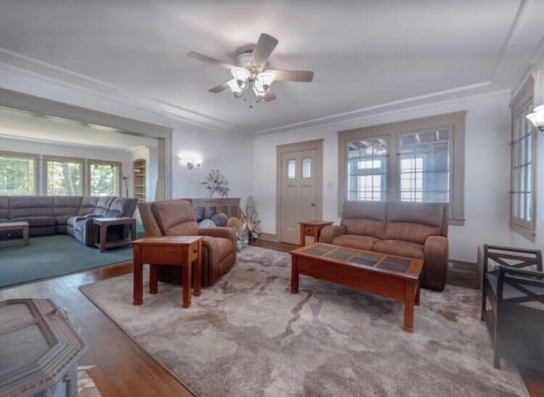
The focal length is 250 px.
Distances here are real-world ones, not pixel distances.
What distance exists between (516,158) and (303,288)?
128 inches

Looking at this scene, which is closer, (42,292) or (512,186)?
(42,292)

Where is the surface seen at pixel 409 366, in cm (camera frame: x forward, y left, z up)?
(163, -89, -109)

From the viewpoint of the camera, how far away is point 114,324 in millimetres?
2123

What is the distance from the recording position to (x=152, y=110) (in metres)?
4.17

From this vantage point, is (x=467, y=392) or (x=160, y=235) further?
(x=160, y=235)

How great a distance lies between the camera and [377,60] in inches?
107

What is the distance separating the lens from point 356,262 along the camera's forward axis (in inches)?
95.3

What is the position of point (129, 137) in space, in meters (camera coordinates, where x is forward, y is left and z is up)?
(6.61, 3.76, 1.62)

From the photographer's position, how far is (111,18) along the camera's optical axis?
6.86ft

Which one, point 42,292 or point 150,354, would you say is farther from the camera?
point 42,292

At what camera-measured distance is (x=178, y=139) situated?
4680 millimetres

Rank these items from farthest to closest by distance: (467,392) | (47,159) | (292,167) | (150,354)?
(47,159) → (292,167) → (150,354) → (467,392)

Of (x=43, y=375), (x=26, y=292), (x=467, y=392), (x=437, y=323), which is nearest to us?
(x=43, y=375)

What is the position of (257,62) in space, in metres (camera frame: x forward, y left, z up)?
(2.29, 0.13, 1.25)

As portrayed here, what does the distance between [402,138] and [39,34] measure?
482 centimetres

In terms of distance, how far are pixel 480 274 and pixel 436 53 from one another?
239cm

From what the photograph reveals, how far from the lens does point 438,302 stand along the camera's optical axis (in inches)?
102

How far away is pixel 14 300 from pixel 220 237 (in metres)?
2.52

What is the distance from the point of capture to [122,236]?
16.7ft

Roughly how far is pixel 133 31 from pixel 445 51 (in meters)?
3.02

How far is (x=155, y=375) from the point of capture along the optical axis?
5.08 feet

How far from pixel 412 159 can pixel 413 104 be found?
867mm
